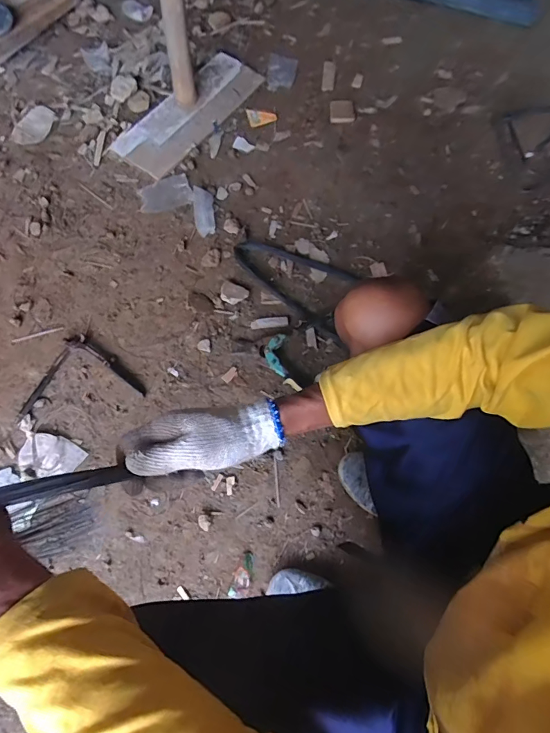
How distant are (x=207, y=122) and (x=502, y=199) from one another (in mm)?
877

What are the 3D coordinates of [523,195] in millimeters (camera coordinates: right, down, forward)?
(688, -473, 1087)

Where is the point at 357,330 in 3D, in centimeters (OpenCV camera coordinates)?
(9.8, -4.3, 46.7)

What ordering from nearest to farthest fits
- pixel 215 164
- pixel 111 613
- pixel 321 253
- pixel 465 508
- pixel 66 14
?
pixel 111 613 < pixel 465 508 < pixel 321 253 < pixel 215 164 < pixel 66 14

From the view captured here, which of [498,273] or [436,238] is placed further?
[436,238]

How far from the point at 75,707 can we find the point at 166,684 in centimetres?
6.3

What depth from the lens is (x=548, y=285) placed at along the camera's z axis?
3.028 ft

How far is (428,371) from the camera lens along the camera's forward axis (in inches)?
15.03

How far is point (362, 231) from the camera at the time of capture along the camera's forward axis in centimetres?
102.7

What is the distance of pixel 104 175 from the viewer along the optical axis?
111.0 centimetres

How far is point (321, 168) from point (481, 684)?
3.774ft

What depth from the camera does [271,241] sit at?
3.396ft

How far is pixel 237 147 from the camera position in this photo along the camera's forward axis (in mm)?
1154

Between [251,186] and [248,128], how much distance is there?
22.7cm

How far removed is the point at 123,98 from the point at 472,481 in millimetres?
1382

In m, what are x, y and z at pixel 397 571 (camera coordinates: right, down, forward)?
(0.157, 0.263, 0.503)

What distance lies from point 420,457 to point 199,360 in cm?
55.8

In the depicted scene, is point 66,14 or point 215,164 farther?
point 66,14

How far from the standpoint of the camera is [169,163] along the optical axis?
111.3cm

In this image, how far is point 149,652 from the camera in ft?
0.999

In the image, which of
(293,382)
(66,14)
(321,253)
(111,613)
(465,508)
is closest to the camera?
(111,613)

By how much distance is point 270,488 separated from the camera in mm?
828
